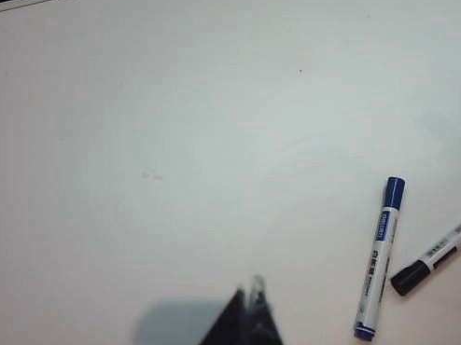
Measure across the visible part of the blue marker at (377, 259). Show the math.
True size: about 14.2 cm
Edge pixels: (362, 339), (394, 178)
Size in pixels = sqrt((394 - 362)^2 + (339 - 178)^2) = 164 px
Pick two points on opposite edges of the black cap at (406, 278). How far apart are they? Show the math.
True size: about 3.2 cm
Edge pixels: (395, 288), (424, 264)
Size in pixels = sqrt((424 - 395)^2 + (288 - 264)^2) = 38 px
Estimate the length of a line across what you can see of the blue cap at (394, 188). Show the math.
True size: about 2.8 cm
Edge pixels: (391, 206), (396, 177)
Size in pixels = sqrt((396 - 391)^2 + (206 - 177)^2) = 29 px
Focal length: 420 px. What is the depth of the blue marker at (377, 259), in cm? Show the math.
Depth = focal length * true size / size in pixels = 420 * 14.2 / 164 = 36.4 cm
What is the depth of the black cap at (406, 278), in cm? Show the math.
Depth = focal length * true size / size in pixels = 420 * 3.2 / 38 = 35.4 cm
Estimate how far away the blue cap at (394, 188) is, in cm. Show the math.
Depth = focal length * true size / size in pixels = 420 * 2.8 / 29 = 40.6 cm
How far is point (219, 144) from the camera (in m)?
0.425
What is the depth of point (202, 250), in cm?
37.4
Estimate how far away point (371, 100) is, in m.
0.457
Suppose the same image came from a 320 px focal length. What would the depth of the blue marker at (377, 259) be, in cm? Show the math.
Depth = focal length * true size / size in pixels = 320 * 14.2 / 164 = 27.7 cm
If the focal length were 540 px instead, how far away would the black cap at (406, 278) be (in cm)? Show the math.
Depth = focal length * true size / size in pixels = 540 * 3.2 / 38 = 45.5 cm
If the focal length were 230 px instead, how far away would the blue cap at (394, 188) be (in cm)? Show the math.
Depth = focal length * true size / size in pixels = 230 * 2.8 / 29 = 22.2 cm
